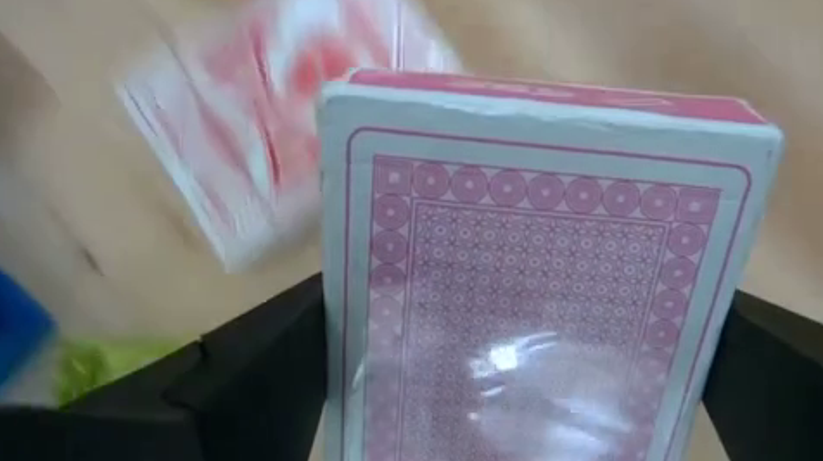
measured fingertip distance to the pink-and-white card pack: 20 millimeters
